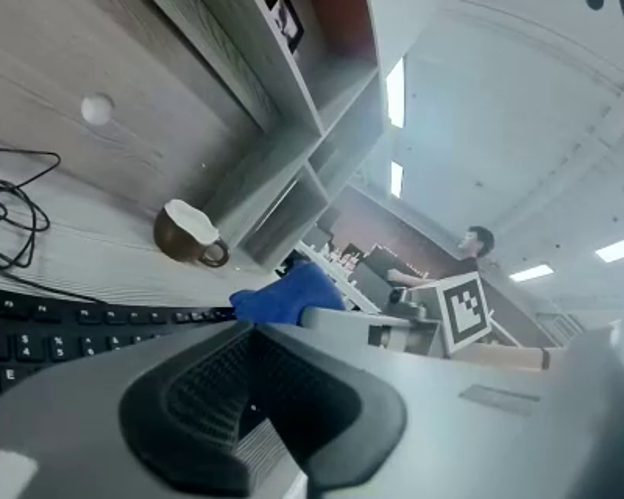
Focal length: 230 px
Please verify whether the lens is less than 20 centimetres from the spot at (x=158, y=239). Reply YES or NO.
NO

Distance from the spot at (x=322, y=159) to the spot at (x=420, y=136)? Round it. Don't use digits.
three hundred sixteen centimetres

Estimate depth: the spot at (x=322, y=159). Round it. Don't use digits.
sixty-two centimetres

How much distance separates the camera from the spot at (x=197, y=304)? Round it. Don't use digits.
twenty-eight centimetres

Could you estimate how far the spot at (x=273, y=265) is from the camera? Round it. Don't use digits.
seventy centimetres

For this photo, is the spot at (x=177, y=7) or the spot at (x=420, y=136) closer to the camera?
the spot at (x=177, y=7)

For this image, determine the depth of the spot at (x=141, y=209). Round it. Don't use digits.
thirty-five centimetres

